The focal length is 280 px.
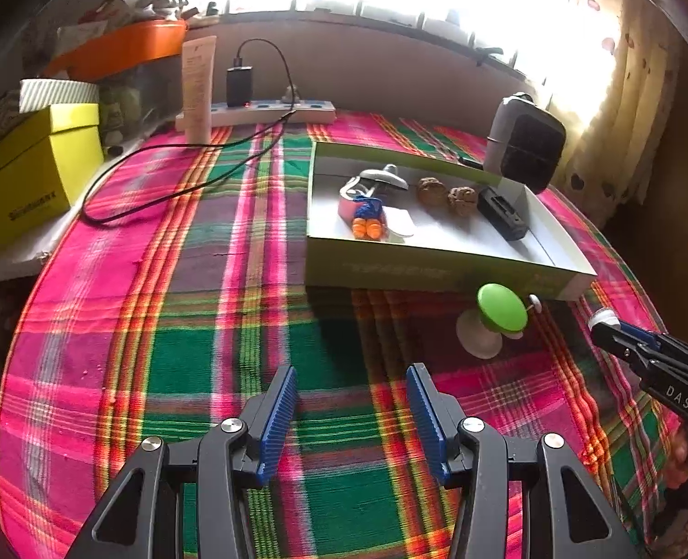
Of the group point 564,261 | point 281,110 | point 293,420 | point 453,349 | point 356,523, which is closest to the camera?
point 356,523

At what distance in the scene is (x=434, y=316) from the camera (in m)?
0.16

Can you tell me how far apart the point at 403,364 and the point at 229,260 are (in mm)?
122

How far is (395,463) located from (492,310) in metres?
0.09

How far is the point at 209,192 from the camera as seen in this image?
0.727 ft

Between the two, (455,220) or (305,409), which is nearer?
(305,409)

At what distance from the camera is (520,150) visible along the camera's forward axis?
0.29 m

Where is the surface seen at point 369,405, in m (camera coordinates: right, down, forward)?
(0.012, 0.058, 0.120)

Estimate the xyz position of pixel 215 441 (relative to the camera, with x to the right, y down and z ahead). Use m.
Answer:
(-0.037, 0.045, 0.065)

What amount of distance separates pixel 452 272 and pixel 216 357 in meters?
0.14

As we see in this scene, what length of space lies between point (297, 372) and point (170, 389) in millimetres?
64

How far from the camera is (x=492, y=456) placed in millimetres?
57

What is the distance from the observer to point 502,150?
30.1 cm

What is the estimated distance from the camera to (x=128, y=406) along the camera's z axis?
97mm

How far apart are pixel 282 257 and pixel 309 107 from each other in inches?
12.77

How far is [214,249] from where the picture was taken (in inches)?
6.87

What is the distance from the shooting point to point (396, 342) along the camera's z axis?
0.14 m

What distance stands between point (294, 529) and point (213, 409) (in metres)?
0.06

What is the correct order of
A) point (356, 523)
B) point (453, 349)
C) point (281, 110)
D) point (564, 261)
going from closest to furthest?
point (356, 523) → point (453, 349) → point (564, 261) → point (281, 110)

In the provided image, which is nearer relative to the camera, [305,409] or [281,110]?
[305,409]

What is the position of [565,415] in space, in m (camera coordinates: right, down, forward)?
(0.139, 0.082, 0.121)

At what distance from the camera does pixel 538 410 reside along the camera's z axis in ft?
0.40

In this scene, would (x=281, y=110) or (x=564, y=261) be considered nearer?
(x=564, y=261)
